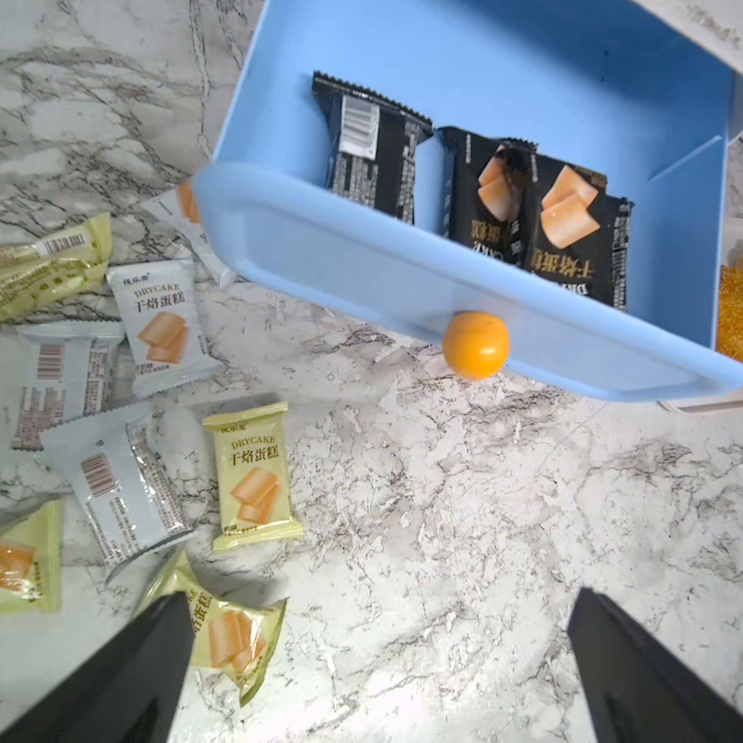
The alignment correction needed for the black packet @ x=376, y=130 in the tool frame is 0.0 in right and 3.8 in up.
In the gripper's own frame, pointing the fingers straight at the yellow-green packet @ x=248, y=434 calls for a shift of 3.2 in left and 2.5 in down.
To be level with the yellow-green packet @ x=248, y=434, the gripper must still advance 6.3 in.
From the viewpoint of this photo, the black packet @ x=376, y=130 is 6.3 in away.
